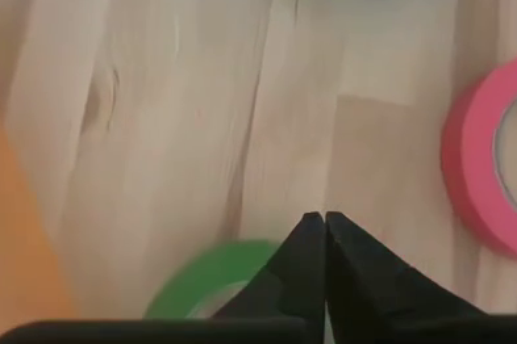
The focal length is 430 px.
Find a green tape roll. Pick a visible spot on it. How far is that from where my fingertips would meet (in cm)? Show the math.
Where the fingertips would meet: at (327, 229), depth ≈ 10.9 cm
Green tape roll: at (226, 267), depth ≈ 21.8 cm
Ahead = object depth − fingertip depth = 21.8 − 10.9 = 10.9 cm
Right of the fingertips ≈ -4.1 cm
Down from the fingertips ≈ 3.8 cm
Total distance = √(ahead² + right² + down²) = √(10.9² + (-4.1)² + 3.8²) = 12.2 cm
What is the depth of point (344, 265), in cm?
8.1
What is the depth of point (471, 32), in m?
0.256
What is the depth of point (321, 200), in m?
0.237
